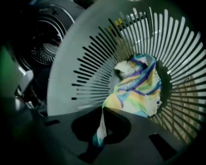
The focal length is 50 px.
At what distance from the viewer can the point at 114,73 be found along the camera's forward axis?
27.6 cm

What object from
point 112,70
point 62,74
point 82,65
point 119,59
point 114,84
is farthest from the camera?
point 114,84

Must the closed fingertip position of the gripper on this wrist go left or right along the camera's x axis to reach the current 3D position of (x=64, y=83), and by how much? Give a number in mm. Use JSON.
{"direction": "left", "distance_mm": 105}

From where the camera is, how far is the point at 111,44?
157 millimetres

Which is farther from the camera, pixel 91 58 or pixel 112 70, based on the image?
pixel 112 70

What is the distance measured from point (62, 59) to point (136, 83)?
297 mm

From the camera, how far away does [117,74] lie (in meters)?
0.282

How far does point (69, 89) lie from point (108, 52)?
197 millimetres

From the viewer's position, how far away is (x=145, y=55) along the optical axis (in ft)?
0.539

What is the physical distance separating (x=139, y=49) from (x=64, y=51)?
0.920 ft

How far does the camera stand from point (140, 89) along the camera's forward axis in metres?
0.190

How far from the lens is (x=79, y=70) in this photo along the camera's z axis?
147mm

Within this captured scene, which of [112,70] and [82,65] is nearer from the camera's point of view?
[82,65]

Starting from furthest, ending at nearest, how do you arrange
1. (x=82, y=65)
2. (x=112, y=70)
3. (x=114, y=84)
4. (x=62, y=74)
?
(x=114, y=84)
(x=112, y=70)
(x=82, y=65)
(x=62, y=74)

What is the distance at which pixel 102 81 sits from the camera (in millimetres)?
231

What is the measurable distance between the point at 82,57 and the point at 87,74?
5.9 cm

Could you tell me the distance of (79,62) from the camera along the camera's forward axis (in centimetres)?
14.0

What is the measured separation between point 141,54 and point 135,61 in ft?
0.168

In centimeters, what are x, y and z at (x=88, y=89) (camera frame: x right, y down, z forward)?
(-5.9, 2.3, 17.5)

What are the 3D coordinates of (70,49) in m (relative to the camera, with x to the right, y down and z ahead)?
(-0.095, -0.096, 0.105)

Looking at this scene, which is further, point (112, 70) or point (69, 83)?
point (112, 70)

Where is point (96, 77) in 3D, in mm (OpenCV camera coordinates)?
(-31, -24, 203)

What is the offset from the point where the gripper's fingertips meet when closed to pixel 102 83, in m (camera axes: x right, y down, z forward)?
(0.001, -0.051, 0.125)

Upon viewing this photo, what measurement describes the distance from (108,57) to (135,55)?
0.441 ft

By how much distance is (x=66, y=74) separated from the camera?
11.8 cm

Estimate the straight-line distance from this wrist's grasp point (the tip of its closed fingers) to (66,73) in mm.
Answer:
128
